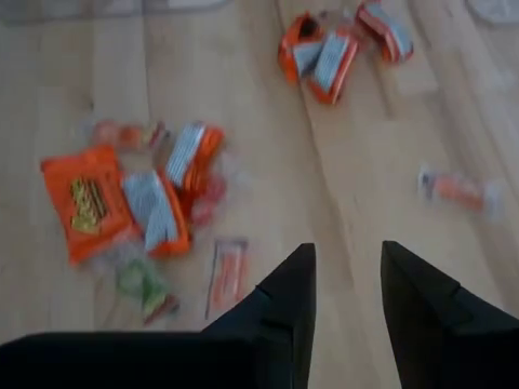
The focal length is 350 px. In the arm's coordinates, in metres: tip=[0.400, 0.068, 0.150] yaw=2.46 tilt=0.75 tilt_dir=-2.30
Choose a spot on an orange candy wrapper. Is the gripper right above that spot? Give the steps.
Orange candy wrapper: at (83, 174)
Where the gripper would land: (311, 304)
Error right in the image ≈ -0.175 m
Error up in the image ≈ 0.091 m
Image right, in the arm's axes = (cos(yaw), sin(yaw)) = (cos(2.46), sin(2.46)) = (-0.777, 0.630)
Image up, in the arm's axes = (-sin(yaw), cos(yaw)) = (-0.630, -0.777)
Move = error right * image right + error up * image up = -0.175 * (-0.777, 0.630) + 0.091 * (-0.630, -0.777) = (0.079, -0.181) m
Target = tip + move = (0.400, 0.068) + (0.079, -0.181) = (0.479, -0.113) m
Length of the move = sqrt(0.079^2 + (-0.181)^2) = 0.197 m
Lined up (within 0.02 m)? 0.197 >= 0.02, so no
